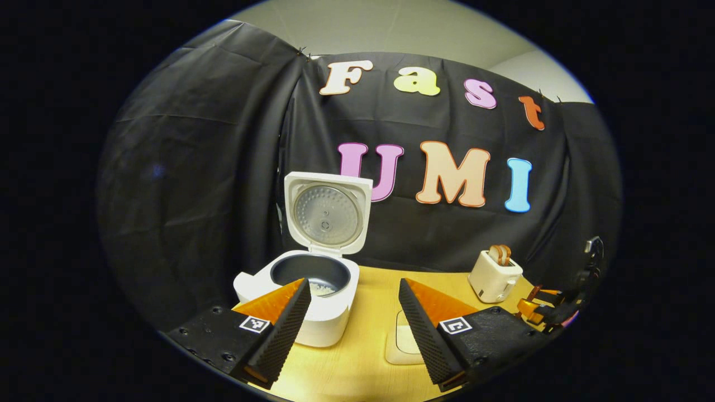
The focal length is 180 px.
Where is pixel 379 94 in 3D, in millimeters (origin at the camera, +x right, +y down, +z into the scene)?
(103, -574, 676)

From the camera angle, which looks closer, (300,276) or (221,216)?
(300,276)

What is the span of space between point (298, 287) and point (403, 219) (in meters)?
0.690

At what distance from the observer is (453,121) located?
0.625 metres

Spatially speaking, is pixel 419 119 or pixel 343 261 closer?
pixel 343 261

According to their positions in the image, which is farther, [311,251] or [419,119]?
[419,119]

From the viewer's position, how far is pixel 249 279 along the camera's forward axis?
26.3 cm

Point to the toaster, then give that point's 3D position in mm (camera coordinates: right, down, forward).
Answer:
(494, 276), at (440, 264, 399)

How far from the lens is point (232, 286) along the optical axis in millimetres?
523

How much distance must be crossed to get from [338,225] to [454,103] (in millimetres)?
783

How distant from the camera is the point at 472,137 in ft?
2.012

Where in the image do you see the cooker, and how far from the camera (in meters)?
(328,312), 0.222 meters

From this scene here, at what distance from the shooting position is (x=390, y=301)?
48.2 cm

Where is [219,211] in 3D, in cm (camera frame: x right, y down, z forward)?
(-48.7, 3.1, 49.3)

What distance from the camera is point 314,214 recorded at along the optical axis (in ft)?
1.479

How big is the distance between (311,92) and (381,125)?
44.6 cm

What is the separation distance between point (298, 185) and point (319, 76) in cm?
82.0

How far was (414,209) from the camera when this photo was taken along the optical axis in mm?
743

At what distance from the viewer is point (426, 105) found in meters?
0.635
